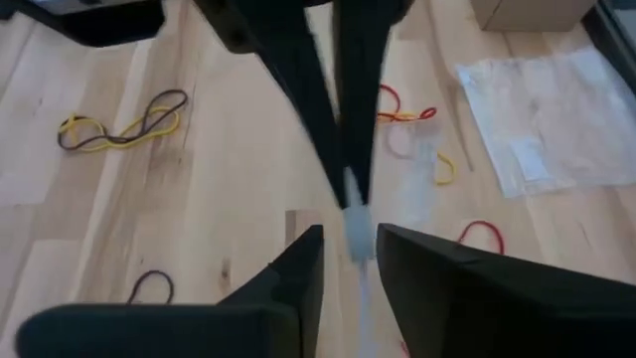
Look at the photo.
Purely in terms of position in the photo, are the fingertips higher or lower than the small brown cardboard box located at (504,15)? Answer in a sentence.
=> The fingertips are lower in the photo.
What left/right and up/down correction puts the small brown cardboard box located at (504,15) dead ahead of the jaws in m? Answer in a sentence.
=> It needs 0.20 meters right and 0.10 meters up.
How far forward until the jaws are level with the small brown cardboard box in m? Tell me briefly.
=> 0.31 meters more.
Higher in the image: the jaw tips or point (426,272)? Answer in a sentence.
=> In the image, the jaw tips appear higher than point (426,272).
